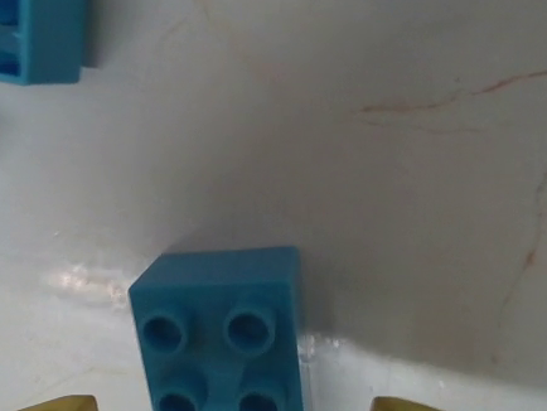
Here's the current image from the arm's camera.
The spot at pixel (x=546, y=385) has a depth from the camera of 10.7 cm.
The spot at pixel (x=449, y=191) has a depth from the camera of 10.0 cm.
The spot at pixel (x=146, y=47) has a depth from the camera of 10.0 cm.
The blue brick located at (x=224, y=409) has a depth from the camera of 9.6 cm.
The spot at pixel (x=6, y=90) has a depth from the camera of 10.5 cm.
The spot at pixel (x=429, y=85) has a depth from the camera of 9.6 cm.
